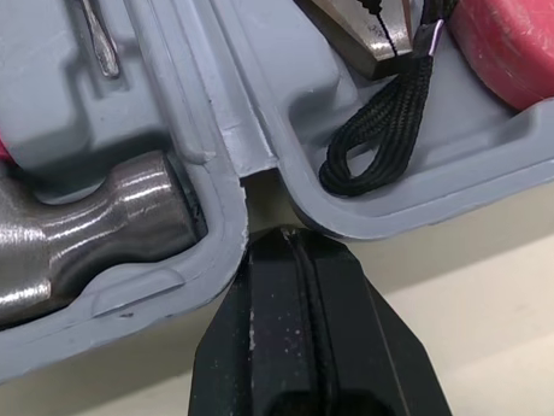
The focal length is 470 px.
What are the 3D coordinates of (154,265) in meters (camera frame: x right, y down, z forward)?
(-0.022, 0.010, 0.082)

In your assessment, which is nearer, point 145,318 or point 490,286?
point 145,318

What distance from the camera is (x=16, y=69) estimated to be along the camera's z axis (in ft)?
0.31

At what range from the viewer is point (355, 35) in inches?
3.90

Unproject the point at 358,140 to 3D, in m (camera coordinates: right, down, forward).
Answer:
(0.017, -0.014, 0.098)

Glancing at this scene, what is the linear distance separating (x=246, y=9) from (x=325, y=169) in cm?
3.8

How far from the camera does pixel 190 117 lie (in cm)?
8.8

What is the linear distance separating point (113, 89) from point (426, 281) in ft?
0.25

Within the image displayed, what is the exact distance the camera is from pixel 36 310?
0.08 meters

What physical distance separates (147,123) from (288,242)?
3.7 cm

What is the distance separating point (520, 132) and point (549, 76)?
0.01 m

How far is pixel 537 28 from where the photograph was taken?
9.6 centimetres

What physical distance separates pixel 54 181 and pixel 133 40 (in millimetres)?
34

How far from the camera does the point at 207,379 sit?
0.204ft

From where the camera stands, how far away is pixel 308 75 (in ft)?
0.31

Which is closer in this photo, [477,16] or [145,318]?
[145,318]

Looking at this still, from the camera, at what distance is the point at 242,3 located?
100 mm

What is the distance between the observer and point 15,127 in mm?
91

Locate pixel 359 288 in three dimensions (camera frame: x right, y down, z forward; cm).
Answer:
(1.3, 1.3, 7.5)
